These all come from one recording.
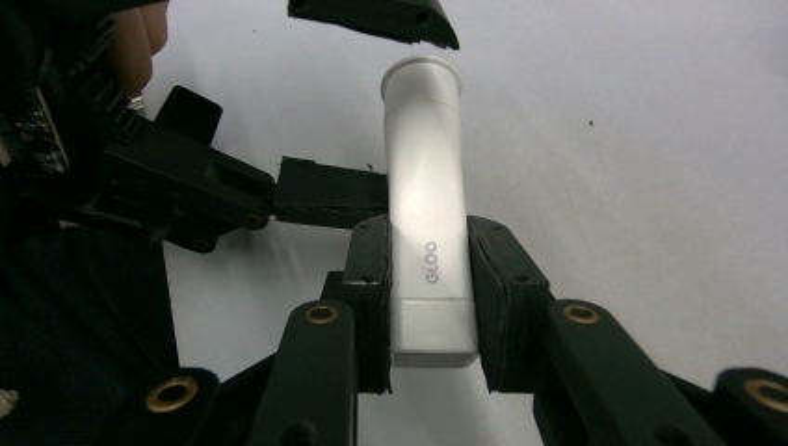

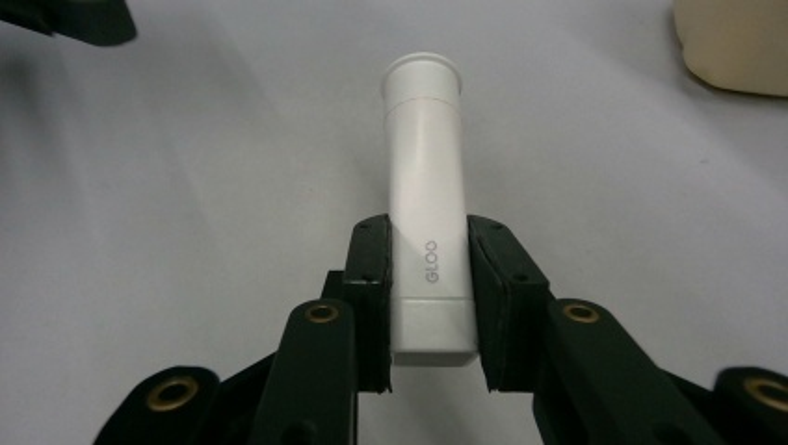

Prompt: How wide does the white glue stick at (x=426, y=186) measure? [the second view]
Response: ~0.016 metres

